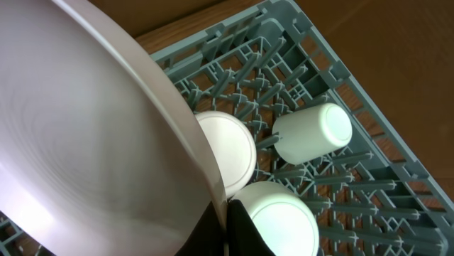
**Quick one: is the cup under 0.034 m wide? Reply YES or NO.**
NO

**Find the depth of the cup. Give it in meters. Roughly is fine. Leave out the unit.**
0.28

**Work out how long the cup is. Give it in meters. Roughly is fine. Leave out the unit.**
0.10

